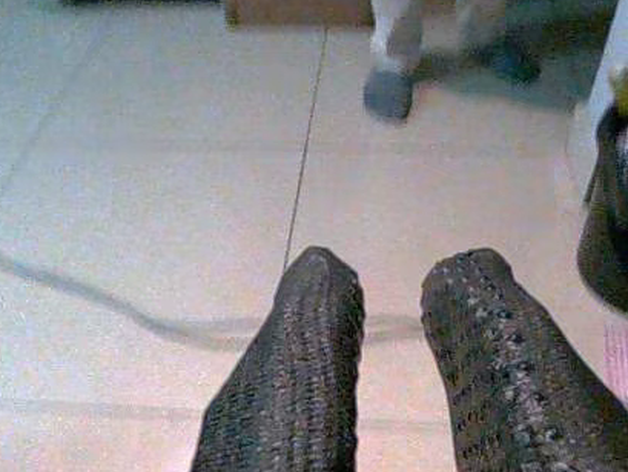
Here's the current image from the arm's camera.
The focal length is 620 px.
**Question:** Say the depth of pixel (424, 63). In cm, please. A rough figure will do. Answer in JSON.
**Answer:** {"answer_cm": 130}

**Question:** How much distance separates the camera from pixel (490, 335) (cm)? A rough figure will do. Answer in JSON.
**Answer:** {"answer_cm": 8}

**Question:** So how far away from us is pixel (36, 149) in this picture (cm)? A rough figure will do. Answer in JSON.
**Answer:** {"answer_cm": 121}

